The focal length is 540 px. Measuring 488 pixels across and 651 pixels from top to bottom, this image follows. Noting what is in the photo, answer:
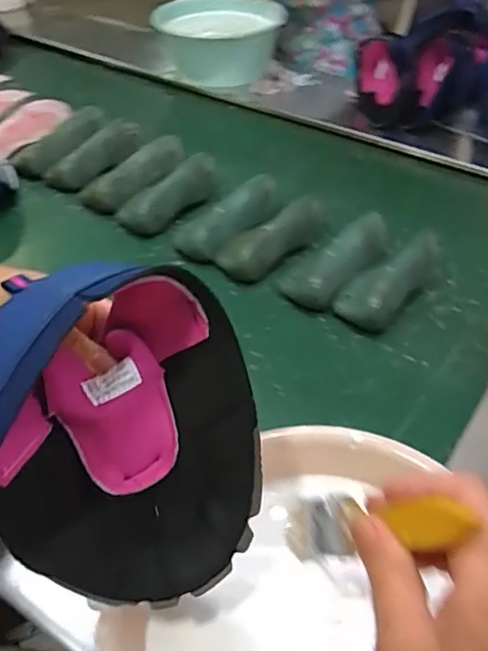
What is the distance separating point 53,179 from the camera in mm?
1099

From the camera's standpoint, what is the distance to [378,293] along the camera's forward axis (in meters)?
0.768

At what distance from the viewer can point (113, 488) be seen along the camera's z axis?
13.39 inches

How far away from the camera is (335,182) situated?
1.158m

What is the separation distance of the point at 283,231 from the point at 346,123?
0.548m

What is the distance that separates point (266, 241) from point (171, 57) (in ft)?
3.659

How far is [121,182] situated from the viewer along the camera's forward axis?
3.329 ft

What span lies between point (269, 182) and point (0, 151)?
580 mm

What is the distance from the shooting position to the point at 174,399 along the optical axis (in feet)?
1.184

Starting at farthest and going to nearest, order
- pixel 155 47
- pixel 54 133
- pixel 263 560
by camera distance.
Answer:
1. pixel 155 47
2. pixel 54 133
3. pixel 263 560

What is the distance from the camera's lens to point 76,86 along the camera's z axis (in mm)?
1464

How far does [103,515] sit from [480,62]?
4.450ft

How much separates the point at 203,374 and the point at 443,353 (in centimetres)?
48.8

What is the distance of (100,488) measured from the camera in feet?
1.080

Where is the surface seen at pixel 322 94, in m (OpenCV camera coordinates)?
(0.191, -0.550, 1.333)

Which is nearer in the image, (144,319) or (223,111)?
(144,319)

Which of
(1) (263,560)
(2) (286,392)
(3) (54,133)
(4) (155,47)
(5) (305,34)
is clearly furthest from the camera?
(4) (155,47)

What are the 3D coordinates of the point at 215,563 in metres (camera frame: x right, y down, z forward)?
(-0.019, 0.159, 0.348)

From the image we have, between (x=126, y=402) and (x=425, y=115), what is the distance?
3.727 feet

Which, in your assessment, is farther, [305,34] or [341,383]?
[305,34]

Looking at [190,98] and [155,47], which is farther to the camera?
[155,47]

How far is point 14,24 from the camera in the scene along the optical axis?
1.874 metres

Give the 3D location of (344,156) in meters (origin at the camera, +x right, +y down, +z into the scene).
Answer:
(0.220, -0.366, 1.196)
